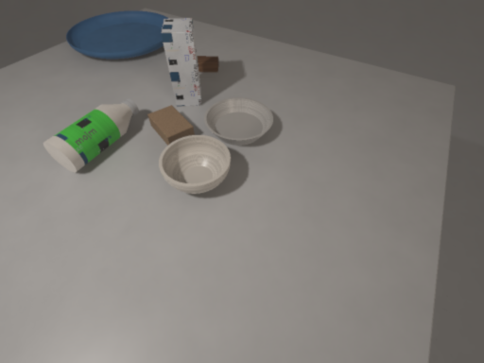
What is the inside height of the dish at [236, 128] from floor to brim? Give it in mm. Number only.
21
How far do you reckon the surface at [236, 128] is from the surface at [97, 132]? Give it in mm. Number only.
224
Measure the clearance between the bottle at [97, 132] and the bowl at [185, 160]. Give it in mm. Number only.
105
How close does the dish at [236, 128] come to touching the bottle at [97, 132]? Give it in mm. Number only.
121
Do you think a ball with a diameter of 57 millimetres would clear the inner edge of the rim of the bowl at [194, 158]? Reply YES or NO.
YES
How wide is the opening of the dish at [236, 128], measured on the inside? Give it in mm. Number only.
113
